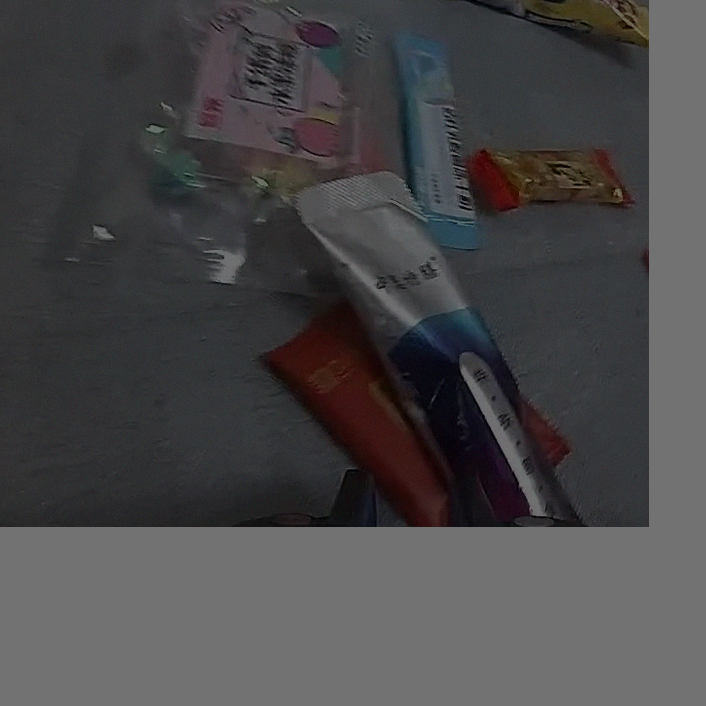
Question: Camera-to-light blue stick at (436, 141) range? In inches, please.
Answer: 10.2 in

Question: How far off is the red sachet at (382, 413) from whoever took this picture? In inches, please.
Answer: 7.4 in

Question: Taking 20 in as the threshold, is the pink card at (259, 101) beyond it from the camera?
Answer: nope

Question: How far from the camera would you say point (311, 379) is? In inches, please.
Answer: 7.5 in

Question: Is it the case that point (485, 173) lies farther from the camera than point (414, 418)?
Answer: yep

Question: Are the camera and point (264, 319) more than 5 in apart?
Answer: yep

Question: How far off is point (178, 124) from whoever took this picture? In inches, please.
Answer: 8.6 in

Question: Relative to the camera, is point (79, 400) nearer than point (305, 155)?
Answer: yep

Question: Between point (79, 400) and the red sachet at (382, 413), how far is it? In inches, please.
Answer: 3.1 in

